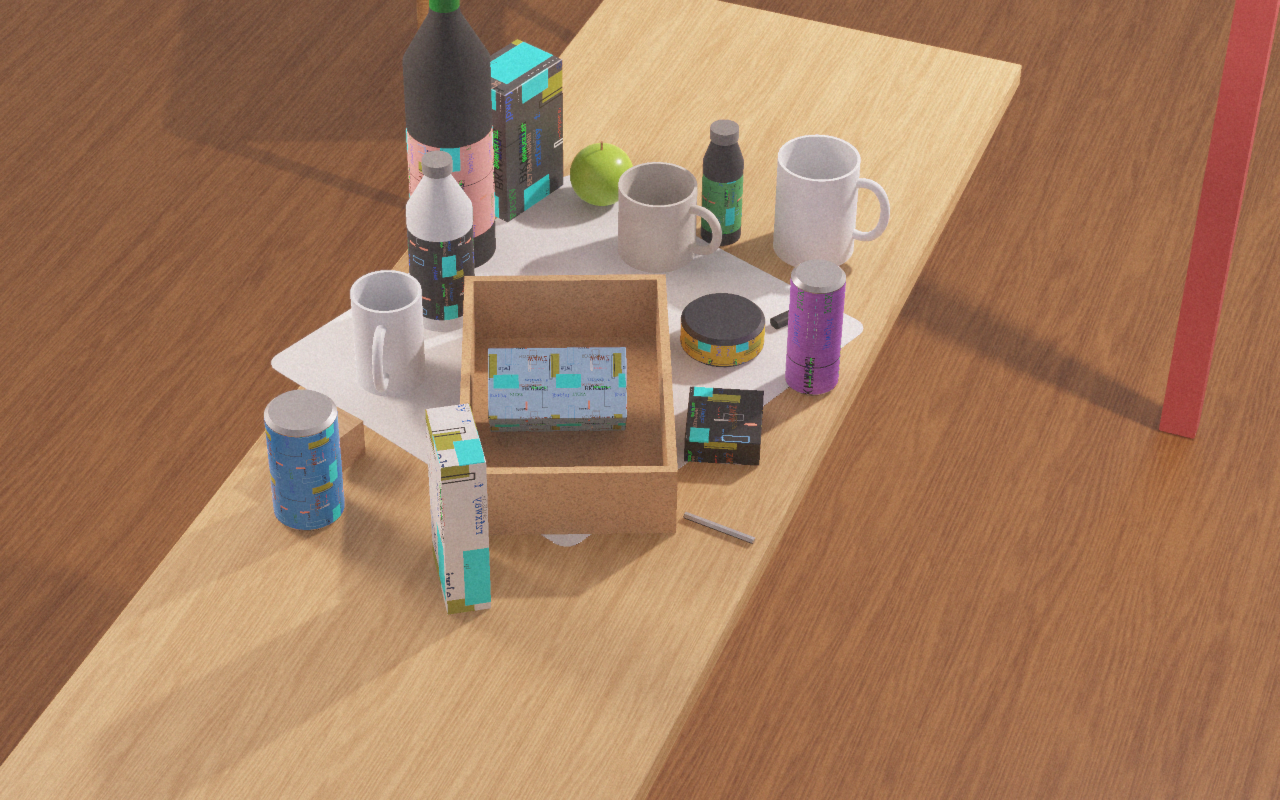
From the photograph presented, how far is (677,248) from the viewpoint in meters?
2.729

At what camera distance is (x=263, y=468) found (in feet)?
8.189

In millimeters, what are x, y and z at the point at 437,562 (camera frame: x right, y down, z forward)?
(-183, 147, 2373)

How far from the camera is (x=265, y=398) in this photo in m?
4.005

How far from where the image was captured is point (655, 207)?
2.689 m

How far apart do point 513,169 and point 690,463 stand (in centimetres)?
44.3

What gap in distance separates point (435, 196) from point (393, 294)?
105 mm

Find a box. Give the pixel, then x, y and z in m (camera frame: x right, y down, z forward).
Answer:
[724,426], at (0.081, 0.025, 2.507)

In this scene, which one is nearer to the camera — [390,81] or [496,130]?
[496,130]

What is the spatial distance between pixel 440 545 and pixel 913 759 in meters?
1.289

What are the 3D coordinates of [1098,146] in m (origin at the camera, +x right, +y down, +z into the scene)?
(0.797, -0.441, 4.561)

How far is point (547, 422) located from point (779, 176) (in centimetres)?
40.8

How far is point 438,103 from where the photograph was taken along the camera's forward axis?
260.7cm

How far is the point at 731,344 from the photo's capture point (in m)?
2.599

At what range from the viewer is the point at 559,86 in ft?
9.112

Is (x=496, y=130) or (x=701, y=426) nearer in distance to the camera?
(x=701, y=426)

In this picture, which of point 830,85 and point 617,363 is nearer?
point 617,363

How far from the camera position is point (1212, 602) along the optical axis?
12.078 ft
